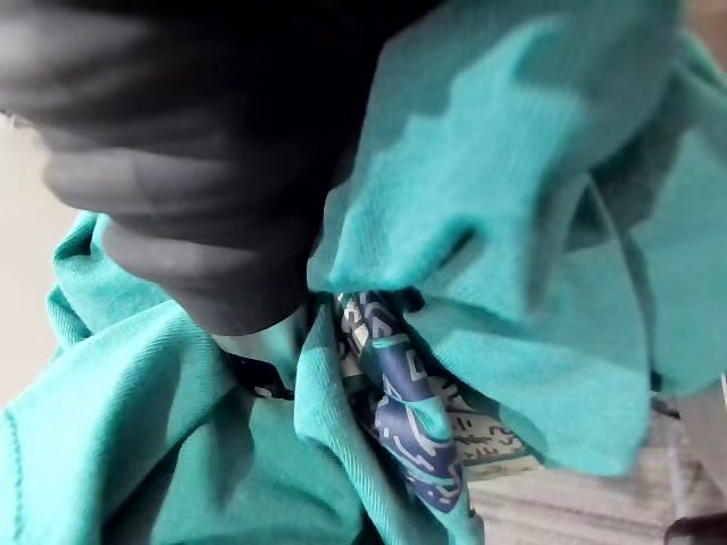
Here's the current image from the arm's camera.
1. What distance separates the teal cloth @ (511, 226) from the camera? Tell me briefly. It may not be in the frame, in which case answer 'skip'.
About 0.051 meters from the camera.
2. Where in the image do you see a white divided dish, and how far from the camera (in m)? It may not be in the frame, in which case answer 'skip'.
skip
3. Farther one, point (585, 59) or point (15, 424)? Tell me briefly.
Looks like point (15, 424).
4. I'd like the distance from the camera to point (257, 343). Tell me briefly.
0.076 meters.
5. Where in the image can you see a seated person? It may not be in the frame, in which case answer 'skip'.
skip
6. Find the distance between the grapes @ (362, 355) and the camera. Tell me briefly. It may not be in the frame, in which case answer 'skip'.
skip
